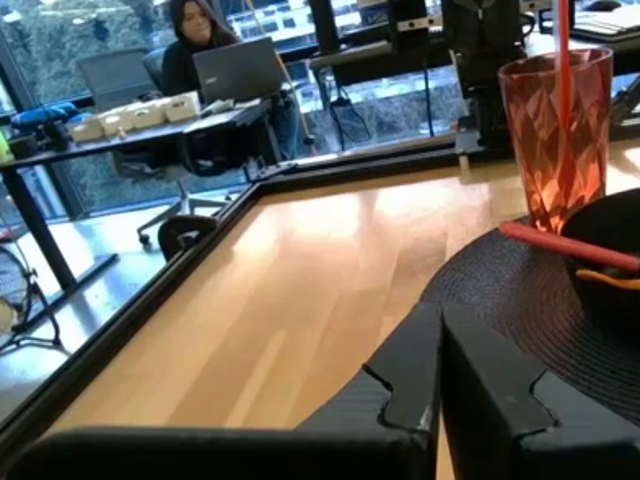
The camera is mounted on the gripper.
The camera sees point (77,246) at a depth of 3.68 metres.
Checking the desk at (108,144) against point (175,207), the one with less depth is the desk at (108,144).
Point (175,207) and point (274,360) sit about 3.35 metres from each other.
